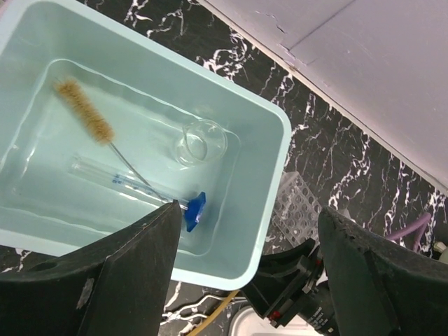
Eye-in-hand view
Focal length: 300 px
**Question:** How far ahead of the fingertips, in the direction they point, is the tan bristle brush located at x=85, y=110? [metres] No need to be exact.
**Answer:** 0.21m

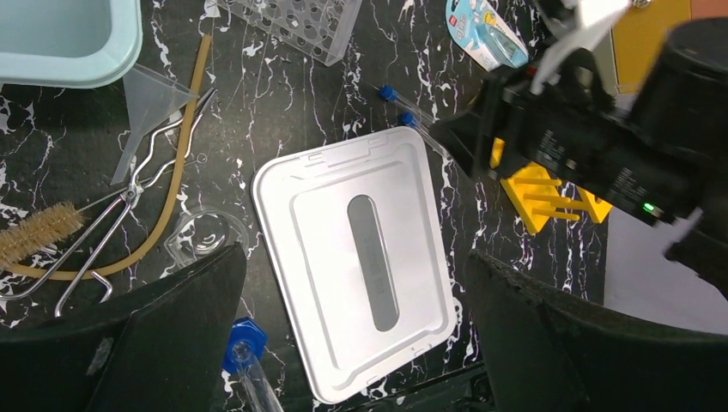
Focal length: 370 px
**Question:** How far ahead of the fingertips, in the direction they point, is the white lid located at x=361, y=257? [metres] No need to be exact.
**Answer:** 0.15m

